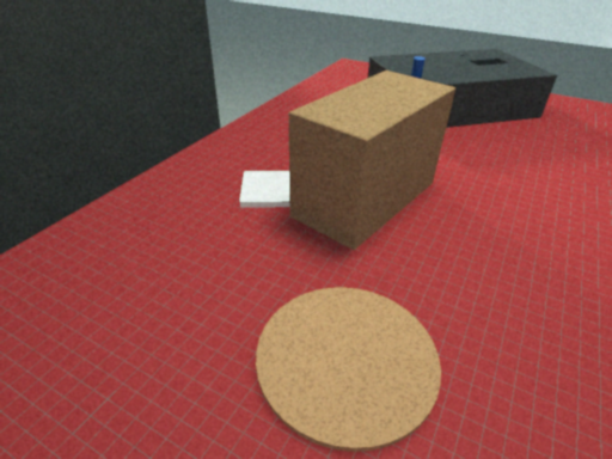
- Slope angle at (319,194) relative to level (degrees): 90°
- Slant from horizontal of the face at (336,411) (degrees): 0°
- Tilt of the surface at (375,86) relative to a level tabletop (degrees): 0°
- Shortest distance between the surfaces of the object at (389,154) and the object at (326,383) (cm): 4 cm
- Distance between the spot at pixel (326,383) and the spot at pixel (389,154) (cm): 16 cm
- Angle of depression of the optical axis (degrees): 38°
